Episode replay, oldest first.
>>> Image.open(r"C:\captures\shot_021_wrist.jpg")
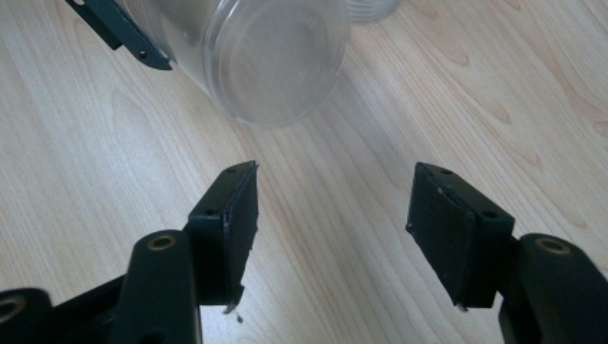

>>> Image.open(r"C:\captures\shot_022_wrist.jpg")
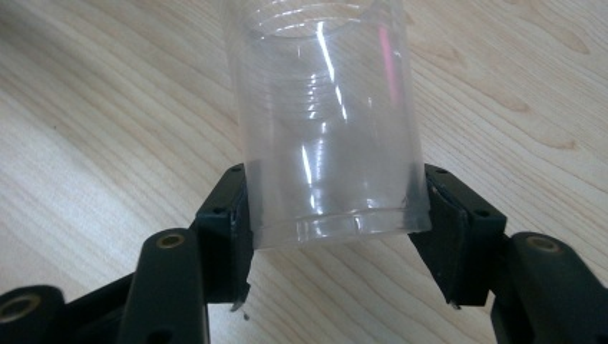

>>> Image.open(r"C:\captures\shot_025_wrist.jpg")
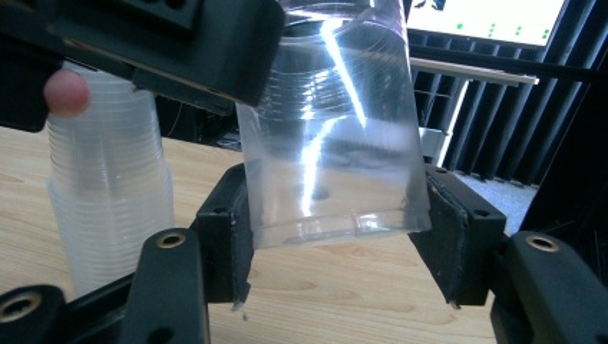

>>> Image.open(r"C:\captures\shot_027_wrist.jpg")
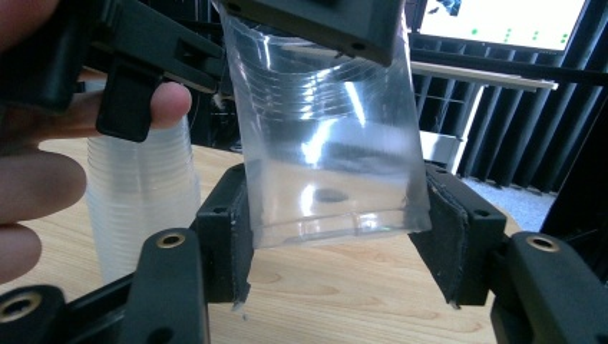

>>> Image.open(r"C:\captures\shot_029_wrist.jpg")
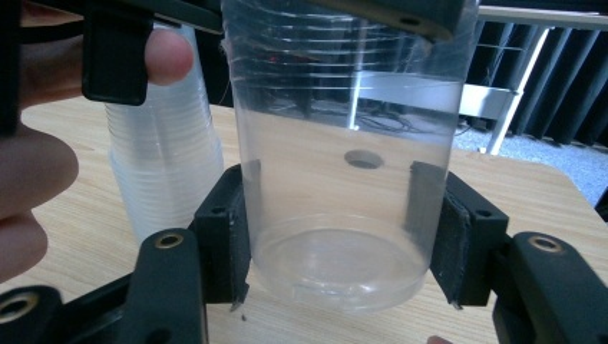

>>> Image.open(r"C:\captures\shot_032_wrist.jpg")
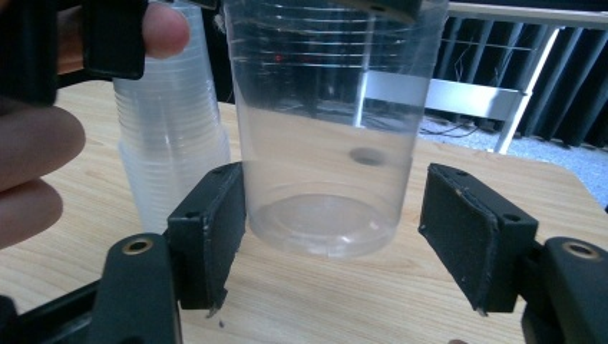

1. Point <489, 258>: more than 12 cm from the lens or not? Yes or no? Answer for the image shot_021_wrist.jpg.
No.
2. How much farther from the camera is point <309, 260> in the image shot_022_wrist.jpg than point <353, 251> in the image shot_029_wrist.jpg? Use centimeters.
7.3 cm.
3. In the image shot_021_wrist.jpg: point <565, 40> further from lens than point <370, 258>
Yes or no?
Yes.
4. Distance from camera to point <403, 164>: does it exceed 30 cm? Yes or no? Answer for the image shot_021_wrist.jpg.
No.
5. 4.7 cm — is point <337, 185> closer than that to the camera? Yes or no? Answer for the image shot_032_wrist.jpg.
No.
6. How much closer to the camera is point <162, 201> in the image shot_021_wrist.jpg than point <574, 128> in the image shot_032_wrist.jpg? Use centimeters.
161.2 cm.
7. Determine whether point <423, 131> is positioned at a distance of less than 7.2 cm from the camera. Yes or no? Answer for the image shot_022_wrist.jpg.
No.
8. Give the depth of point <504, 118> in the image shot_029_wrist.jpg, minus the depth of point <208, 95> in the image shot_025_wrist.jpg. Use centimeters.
132.5 cm.
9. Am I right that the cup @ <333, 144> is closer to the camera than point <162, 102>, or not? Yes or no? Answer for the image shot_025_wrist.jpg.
Yes.
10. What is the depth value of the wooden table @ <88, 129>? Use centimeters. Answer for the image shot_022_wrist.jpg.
Roughly 15.0 cm.
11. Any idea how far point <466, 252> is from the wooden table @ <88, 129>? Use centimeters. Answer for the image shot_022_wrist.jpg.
Roughly 16.7 cm.
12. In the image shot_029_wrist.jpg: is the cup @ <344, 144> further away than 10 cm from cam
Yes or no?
No.
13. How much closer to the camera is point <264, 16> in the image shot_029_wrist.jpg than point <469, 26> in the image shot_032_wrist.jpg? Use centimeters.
166.9 cm.
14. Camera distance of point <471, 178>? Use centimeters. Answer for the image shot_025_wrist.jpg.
Roughly 210.7 cm.
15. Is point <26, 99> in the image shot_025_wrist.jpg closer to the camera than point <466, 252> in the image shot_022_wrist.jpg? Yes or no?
No.
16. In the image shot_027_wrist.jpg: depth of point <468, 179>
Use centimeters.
Roughly 211.5 cm.
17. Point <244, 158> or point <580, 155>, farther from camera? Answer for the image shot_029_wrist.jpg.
Point <580, 155>.
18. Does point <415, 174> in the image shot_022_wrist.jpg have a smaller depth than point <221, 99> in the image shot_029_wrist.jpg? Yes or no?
Yes.
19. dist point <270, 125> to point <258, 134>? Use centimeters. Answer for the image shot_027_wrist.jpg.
Roughly 0.4 cm.
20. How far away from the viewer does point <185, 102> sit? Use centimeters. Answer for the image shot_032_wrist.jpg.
Roughly 17.8 cm.
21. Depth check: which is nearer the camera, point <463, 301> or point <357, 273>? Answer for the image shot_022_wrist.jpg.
Point <463, 301>.
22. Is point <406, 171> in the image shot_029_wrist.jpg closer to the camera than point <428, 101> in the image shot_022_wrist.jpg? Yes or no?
Yes.
